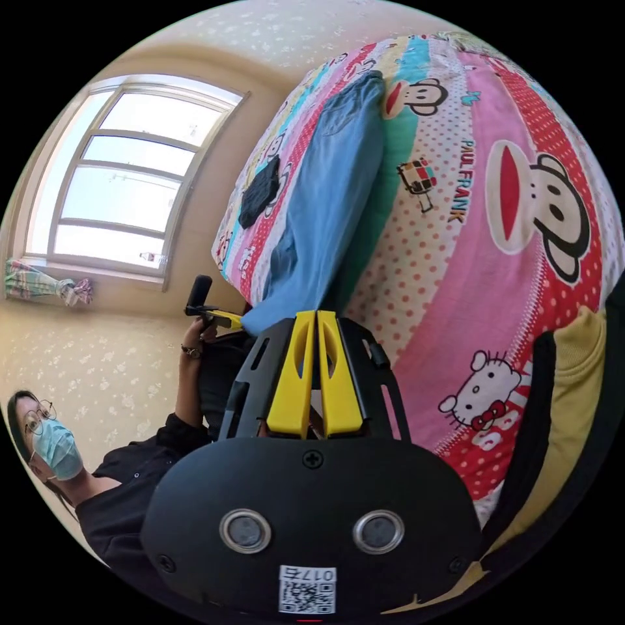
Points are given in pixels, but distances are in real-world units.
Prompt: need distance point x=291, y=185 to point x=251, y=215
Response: around 0.209 meters

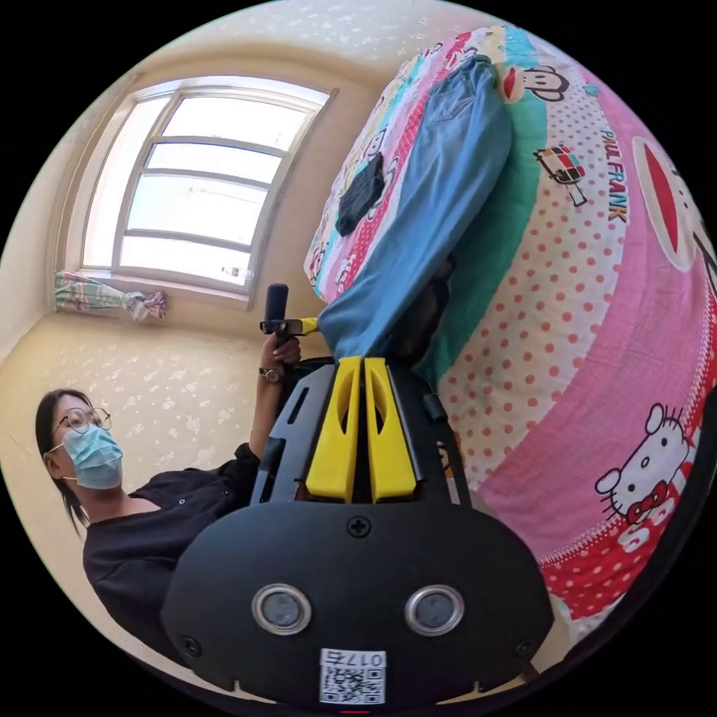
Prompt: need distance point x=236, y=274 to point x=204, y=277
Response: around 0.259 meters

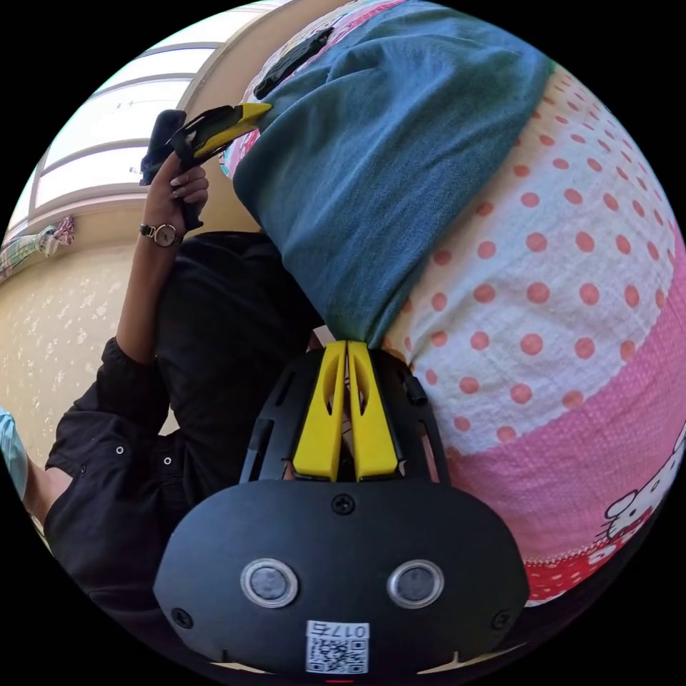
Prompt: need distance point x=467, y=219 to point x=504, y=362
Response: around 0.061 meters

